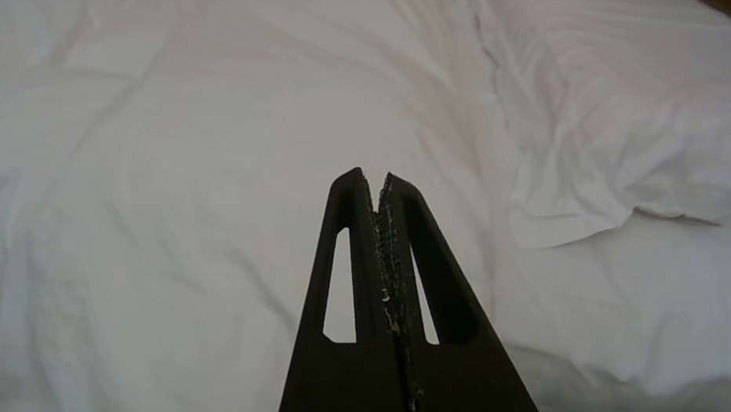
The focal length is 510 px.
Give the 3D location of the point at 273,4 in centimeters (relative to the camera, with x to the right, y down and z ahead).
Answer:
(-12.6, -27.3, 68.2)

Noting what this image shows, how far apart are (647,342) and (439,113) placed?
27.5 cm

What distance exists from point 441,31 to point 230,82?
31.1 centimetres

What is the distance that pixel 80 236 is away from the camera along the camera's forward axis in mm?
381

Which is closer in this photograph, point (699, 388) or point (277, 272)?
point (277, 272)

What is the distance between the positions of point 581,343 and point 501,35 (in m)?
0.531

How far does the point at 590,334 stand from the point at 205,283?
329 mm

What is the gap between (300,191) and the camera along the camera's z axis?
0.407 metres

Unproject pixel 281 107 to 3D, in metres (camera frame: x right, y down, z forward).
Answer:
(-0.080, -0.093, 0.472)

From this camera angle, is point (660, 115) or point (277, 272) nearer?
point (277, 272)

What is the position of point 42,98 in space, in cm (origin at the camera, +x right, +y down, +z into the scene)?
(-33.5, -11.2, 50.6)

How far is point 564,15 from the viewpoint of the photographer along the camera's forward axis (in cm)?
72.2

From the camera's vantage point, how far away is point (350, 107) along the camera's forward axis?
18.71 inches

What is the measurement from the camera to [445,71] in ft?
1.891

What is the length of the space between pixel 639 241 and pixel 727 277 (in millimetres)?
82

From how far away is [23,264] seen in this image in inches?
14.89

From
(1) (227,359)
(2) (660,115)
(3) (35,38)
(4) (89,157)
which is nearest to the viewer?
(1) (227,359)

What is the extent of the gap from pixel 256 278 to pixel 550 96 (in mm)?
414

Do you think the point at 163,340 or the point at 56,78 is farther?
the point at 56,78

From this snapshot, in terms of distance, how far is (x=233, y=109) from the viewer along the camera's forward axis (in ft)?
1.532

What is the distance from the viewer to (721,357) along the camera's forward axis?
0.445 m

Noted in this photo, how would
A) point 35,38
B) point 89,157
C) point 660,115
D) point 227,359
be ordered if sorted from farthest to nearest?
1. point 35,38
2. point 660,115
3. point 89,157
4. point 227,359

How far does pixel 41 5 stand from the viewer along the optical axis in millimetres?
705
